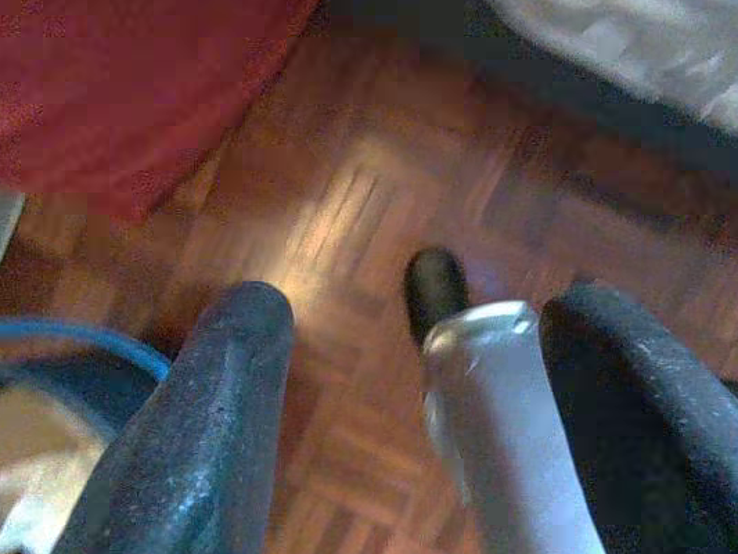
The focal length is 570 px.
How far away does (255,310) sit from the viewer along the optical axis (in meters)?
0.09

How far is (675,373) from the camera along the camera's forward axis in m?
0.07

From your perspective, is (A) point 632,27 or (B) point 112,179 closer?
(A) point 632,27

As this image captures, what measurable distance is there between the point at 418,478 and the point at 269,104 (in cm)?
48.3

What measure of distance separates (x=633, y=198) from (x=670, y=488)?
25.46 inches

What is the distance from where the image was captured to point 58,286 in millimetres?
678

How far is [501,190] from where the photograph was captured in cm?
64.3

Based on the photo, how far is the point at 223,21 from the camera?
488 mm

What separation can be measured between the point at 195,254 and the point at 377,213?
223 millimetres

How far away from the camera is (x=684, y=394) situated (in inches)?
2.54

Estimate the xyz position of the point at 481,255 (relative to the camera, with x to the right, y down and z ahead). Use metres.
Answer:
(0.130, -0.025, 0.649)

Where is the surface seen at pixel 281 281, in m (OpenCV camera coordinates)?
(-0.106, 0.006, 0.663)

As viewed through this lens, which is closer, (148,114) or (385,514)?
(148,114)

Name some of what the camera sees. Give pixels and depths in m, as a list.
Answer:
- brown parquet floor (362,225): 0.653 m

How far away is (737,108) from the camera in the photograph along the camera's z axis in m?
0.42

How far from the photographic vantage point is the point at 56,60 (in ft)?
1.25

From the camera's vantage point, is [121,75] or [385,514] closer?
[121,75]

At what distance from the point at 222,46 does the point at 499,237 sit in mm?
359
